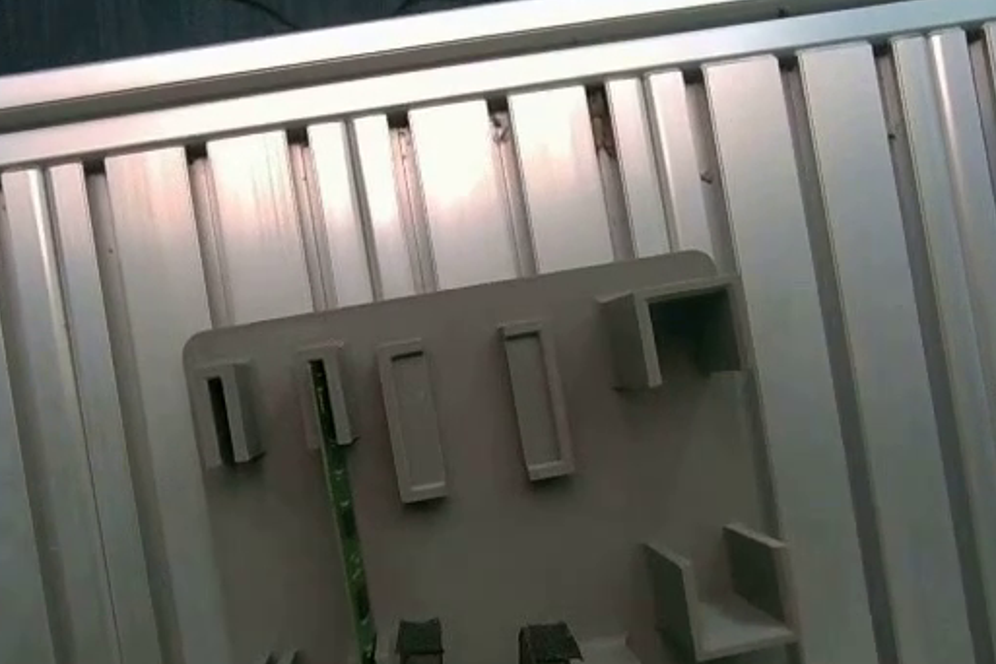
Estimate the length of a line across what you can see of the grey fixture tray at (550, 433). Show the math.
True size ~ 20.8 cm
Opposite edges: (225, 596), (761, 506)
Apparent size = sqrt((761 - 225)**2 + (596 - 506)**2) = 544 px
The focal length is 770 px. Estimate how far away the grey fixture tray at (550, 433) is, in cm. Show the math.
Depth = focal length * true size / apparent size = 770 * 20.8 / 544 = 29.4 cm
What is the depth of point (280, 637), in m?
0.29
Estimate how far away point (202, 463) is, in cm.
28.8
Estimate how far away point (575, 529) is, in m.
0.29
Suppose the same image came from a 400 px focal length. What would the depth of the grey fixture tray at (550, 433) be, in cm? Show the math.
Depth = focal length * true size / apparent size = 400 * 20.8 / 544 = 15.3 cm
